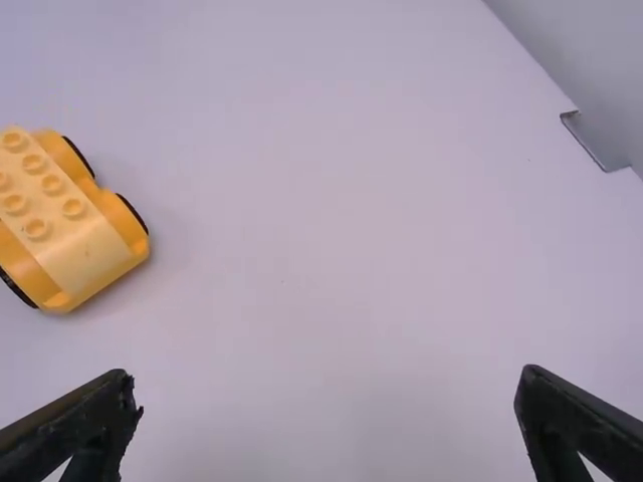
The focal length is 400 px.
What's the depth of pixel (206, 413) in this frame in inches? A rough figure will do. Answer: 7
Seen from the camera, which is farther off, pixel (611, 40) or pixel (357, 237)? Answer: pixel (611, 40)
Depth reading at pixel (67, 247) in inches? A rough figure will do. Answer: 7
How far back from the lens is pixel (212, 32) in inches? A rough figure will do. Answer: 12
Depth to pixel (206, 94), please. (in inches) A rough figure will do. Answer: 11
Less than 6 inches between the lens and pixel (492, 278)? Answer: no
